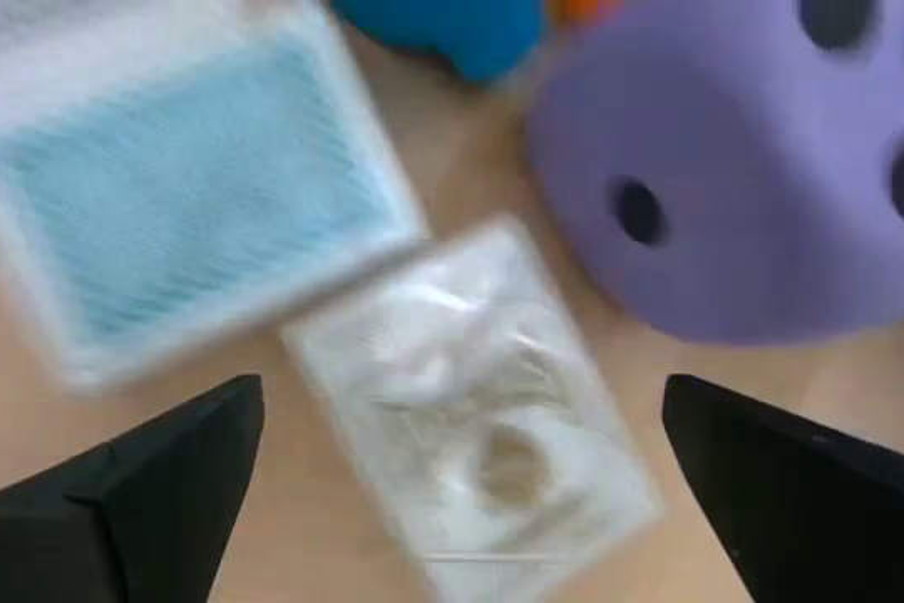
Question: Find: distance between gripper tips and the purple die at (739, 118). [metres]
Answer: 0.072 m

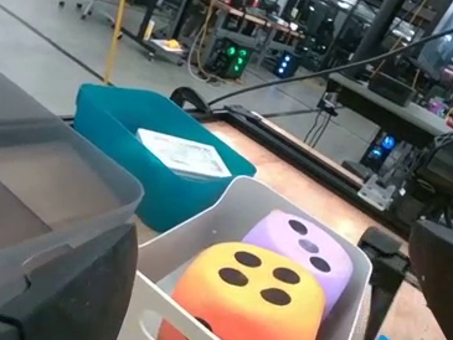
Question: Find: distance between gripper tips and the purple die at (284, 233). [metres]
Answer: 0.201 m

